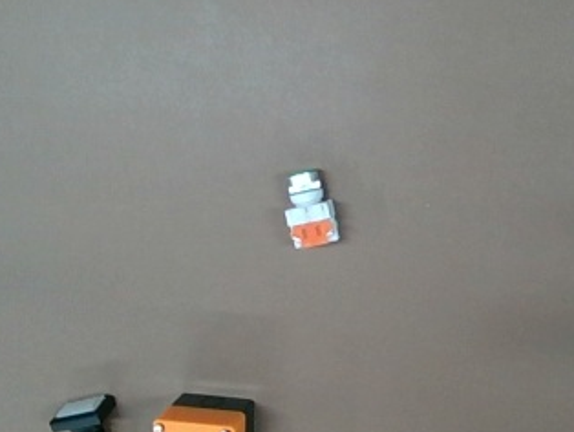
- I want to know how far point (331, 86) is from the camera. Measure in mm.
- 601 millimeters.
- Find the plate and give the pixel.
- I don't see any plate in this image.
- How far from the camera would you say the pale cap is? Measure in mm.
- 657 millimeters.
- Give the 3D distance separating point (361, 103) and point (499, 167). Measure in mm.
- 128 millimeters.
